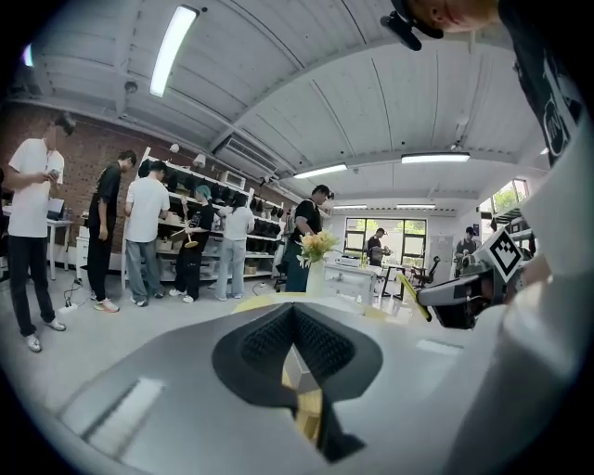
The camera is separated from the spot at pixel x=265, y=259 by 3.771 m.
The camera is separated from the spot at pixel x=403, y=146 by 2.024 m.
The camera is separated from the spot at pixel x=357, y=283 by 1.634 m.
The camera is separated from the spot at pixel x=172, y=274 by 1.799 m.
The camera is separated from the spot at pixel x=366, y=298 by 1.252 m.
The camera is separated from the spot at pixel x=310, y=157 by 3.060 m.
